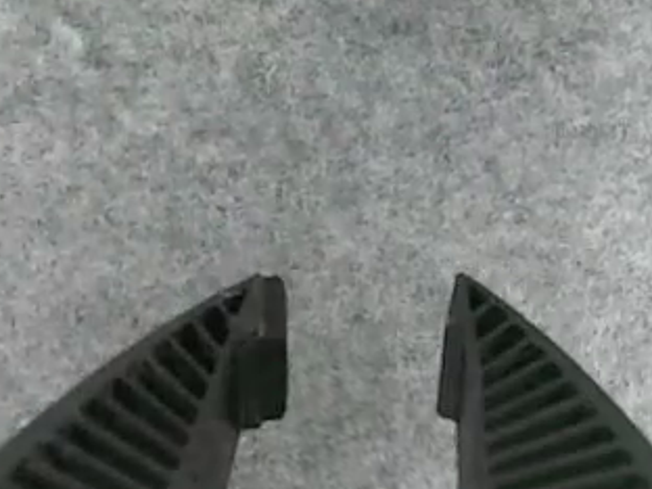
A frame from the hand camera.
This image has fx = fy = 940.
depth of the point at (226, 67):
24.1 centimetres.
depth at the point at (331, 197):
24.9 centimetres.
the point at (529, 197) distance from lens:
25.5 centimetres.
the point at (168, 65) observed depth:
23.9 centimetres.
